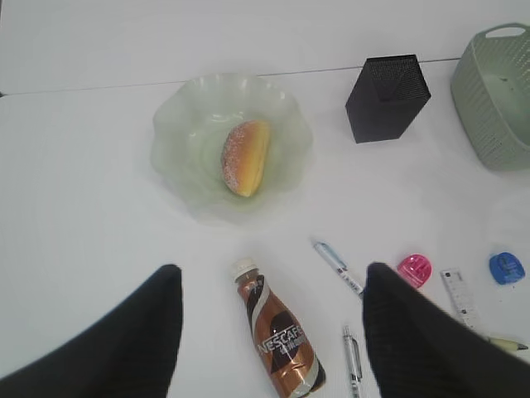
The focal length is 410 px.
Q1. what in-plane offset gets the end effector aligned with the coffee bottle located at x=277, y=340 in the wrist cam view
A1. 0.9cm to the right, then 24.9cm down.

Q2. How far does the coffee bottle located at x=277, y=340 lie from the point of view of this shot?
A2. Approximately 45.2cm.

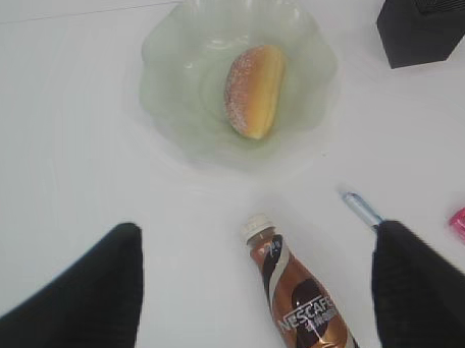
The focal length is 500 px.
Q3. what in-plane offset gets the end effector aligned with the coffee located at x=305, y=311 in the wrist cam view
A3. 4.6cm to the right, then 24.6cm down.

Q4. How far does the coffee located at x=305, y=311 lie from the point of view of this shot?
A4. Approximately 45.3cm.

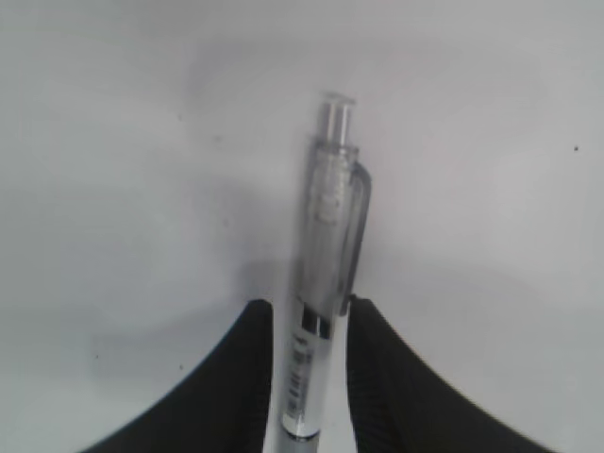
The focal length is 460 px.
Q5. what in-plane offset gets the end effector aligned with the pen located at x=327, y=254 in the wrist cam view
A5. 0.4cm to the right, then 2.0cm up.

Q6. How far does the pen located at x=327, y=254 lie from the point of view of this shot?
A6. Approximately 12.0cm.

